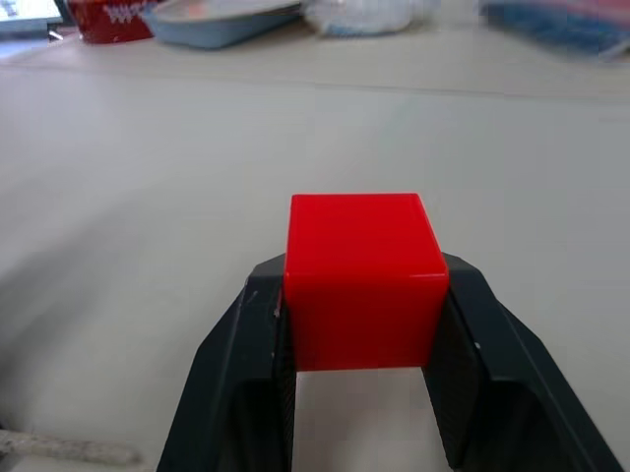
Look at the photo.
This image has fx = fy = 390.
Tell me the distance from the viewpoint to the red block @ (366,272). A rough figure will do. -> 7 centimeters
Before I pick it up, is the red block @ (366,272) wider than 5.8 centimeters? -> No
